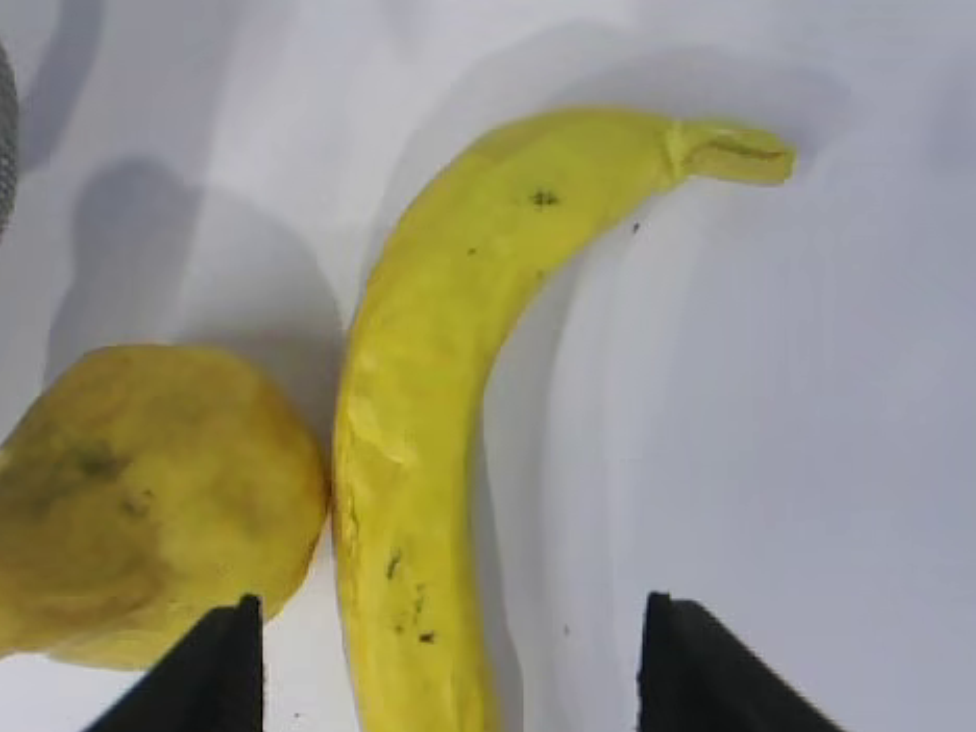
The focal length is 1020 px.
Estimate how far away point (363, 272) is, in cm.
25.1
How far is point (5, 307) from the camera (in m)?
0.261
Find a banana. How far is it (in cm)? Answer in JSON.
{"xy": [432, 476], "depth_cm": 22.3}
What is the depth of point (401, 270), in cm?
22.0
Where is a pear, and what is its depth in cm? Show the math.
Position in the image: (128, 507)
Endpoints: (32, 654), (268, 376)
Span in the image = √((268 − 32)² + (654 − 376)²) = 365 px
Physical span ≈ 7.5 cm
Depth = focal length × physical span ÷ span in the image = 1020 × 7.5 ÷ 365 = 21.0 cm
